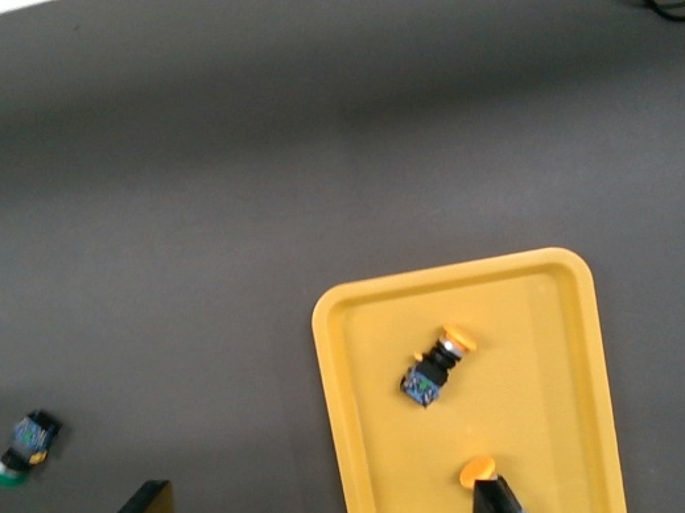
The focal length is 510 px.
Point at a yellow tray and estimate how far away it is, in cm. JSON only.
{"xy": [525, 398], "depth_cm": 51.2}
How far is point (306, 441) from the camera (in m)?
0.542
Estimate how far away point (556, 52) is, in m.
0.484
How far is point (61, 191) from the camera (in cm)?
54.6
